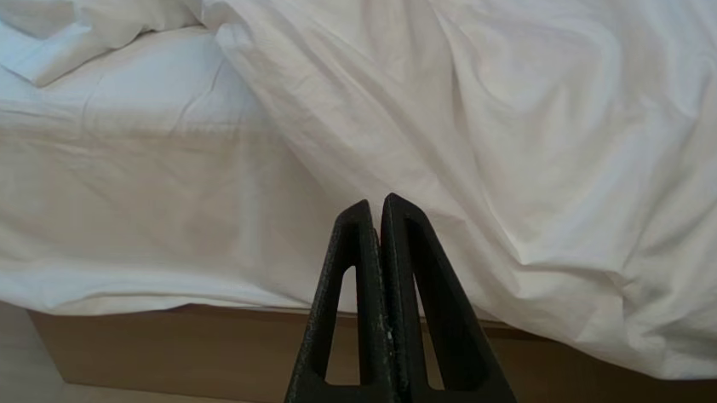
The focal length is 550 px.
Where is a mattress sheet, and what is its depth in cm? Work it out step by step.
Location: (106, 192)
Edge pixels: (66, 313), (67, 75)
Size in the image = sqrt((67 - 66)^2 + (313 - 75)^2) = 238 px
Physical size: about 27.8 cm
Depth = focal length * physical size / size in the image = 550 * 27.8 / 238 = 64.2 cm
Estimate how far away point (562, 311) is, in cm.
42.2
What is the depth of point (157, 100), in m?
0.558
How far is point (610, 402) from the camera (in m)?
0.768
